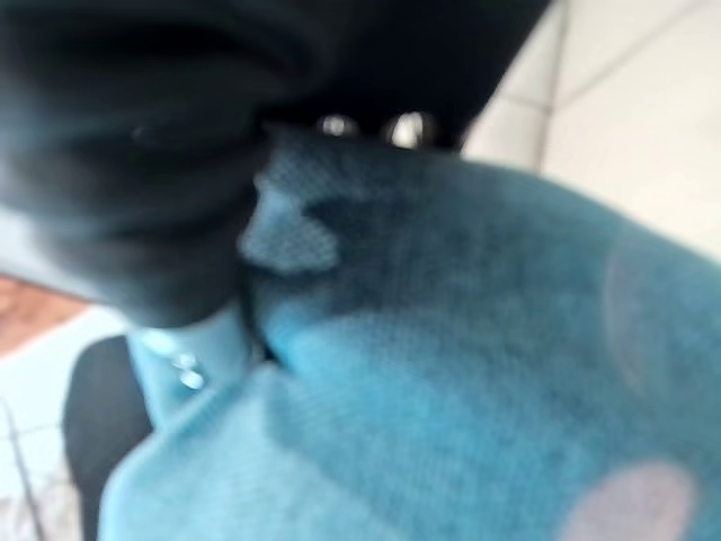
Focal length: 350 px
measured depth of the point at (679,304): 3.2 inches
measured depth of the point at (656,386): 3.0 inches
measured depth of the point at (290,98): 2.6 inches
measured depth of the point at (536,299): 3.0 inches
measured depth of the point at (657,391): 2.9 inches
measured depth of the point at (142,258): 2.4 inches
